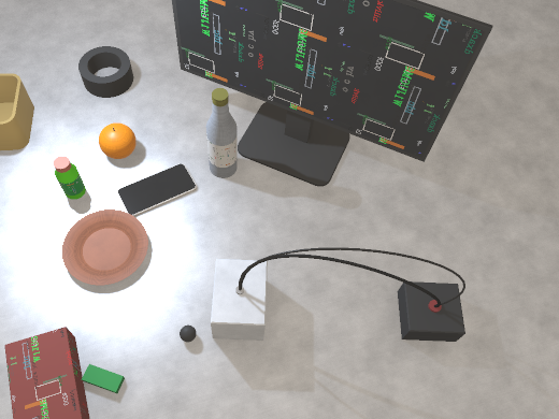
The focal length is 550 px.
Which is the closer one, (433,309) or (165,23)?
(433,309)

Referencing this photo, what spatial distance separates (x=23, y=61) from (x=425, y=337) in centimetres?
109.9

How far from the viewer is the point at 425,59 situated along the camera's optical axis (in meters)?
0.90

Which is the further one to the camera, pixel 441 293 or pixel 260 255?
pixel 260 255

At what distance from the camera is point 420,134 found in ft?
3.41

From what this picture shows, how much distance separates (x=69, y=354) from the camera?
2.979ft

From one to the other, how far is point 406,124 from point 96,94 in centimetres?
70.6

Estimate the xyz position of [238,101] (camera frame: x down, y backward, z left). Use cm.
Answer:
(-25.3, -128.5, 9.7)

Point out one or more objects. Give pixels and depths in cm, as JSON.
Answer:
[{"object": "box", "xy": [46, 387], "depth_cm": 87.9}, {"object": "bottle", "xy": [221, 136], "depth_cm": 105.4}, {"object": "block", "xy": [103, 378], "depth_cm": 93.8}, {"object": "monitor", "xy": [320, 57], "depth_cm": 98.7}]

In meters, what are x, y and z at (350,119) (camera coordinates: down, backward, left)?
(-0.178, -1.087, -0.142)

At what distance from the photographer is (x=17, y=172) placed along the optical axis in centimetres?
115.1

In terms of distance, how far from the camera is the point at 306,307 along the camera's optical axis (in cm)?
104.1

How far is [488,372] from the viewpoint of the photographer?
100.1cm

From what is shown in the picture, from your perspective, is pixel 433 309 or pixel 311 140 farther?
pixel 311 140

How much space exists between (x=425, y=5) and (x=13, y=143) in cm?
86.7

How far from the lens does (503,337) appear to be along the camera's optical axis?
3.398ft

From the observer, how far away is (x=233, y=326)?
0.93 meters

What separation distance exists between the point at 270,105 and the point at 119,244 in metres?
0.47
